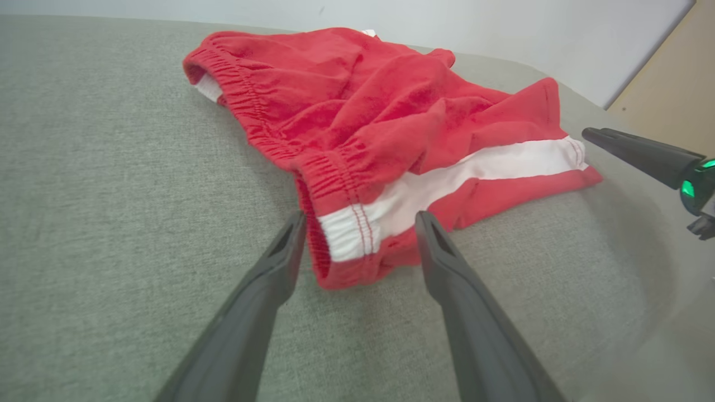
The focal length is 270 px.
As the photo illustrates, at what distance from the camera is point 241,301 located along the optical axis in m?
0.069

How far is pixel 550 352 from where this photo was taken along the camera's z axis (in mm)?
149

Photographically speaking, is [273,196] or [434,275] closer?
[434,275]

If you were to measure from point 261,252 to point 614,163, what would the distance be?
41.4 centimetres

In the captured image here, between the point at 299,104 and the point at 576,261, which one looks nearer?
the point at 299,104

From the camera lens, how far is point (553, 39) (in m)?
0.762

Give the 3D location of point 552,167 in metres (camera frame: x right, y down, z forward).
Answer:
(0.177, -0.042, 0.247)

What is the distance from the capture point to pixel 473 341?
6.3 cm

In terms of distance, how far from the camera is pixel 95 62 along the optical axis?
0.197m

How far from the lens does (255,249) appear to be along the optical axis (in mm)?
136

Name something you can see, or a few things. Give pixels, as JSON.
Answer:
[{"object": "garment", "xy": [385, 118]}]

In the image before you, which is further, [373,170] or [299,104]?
[299,104]

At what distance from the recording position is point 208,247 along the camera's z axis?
0.131m

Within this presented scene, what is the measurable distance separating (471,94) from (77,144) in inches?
11.90

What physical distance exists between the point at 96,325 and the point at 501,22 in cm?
90.1

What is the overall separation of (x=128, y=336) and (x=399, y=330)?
116mm

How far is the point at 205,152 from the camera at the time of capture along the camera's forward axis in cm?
16.3

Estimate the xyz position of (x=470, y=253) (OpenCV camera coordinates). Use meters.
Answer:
(0.071, 0.026, 0.174)
